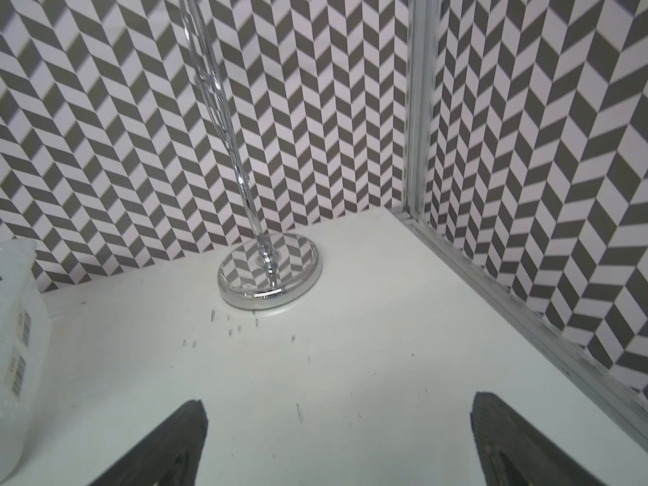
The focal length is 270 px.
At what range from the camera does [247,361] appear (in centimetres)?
27.1

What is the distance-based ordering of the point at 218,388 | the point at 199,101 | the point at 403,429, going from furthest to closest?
the point at 199,101 → the point at 218,388 → the point at 403,429

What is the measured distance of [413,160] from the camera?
492mm

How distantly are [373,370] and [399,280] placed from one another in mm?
133

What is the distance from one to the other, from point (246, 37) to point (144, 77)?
13.8 cm

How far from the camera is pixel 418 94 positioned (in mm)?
439

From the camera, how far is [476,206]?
40.8 cm

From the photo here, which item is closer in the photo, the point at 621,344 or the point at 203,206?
the point at 621,344

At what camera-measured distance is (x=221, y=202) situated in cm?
44.6

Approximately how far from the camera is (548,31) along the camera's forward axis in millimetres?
271

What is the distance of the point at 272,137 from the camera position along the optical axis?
42.1cm

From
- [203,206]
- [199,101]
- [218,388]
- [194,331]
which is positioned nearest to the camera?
[218,388]

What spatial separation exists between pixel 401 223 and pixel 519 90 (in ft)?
0.732

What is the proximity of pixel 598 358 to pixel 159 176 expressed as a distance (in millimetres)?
585

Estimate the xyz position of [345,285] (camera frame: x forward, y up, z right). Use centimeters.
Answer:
(35.7, -5.3, 2.8)

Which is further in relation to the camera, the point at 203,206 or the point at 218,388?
the point at 203,206

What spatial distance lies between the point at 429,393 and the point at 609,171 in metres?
0.242

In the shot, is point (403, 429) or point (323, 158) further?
point (323, 158)

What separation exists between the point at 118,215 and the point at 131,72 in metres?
0.194

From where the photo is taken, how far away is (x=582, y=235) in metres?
0.282

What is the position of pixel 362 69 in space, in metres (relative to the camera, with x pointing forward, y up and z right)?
(0.408, 0.237, 0.056)

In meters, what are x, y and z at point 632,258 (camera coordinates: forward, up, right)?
(0.247, -0.013, 0.274)

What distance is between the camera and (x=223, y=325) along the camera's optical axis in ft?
1.035
